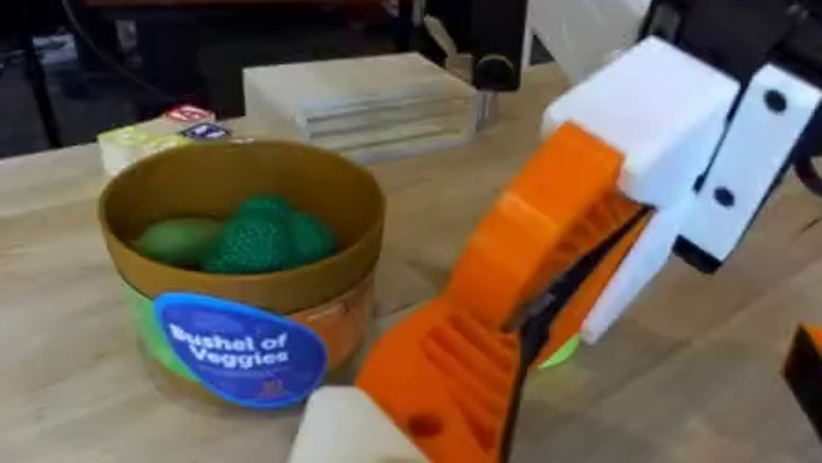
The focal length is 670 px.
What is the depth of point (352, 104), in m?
0.592
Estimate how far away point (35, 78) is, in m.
1.323
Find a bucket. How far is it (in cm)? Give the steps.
Location: (209, 318)
Edges: (120, 274), (371, 274)
Apparent size = 371 - 120 = 251 px
Physical size ≈ 11.4 cm
Depth = focal length * physical size / apparent size = 670 * 11.4 / 251 = 30.4 cm
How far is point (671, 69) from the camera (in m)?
0.191
